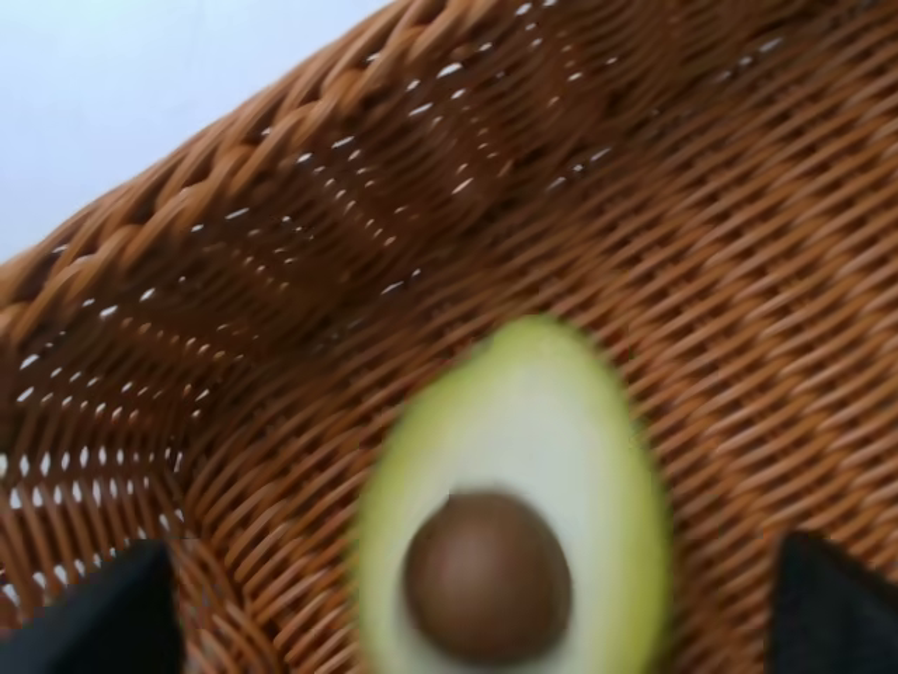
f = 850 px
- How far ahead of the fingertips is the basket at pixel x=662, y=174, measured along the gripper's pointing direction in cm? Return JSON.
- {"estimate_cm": 11.2}
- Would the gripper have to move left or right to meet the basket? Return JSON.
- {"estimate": "right"}
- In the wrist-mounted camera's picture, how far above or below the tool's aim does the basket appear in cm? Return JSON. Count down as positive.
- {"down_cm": -2.9}
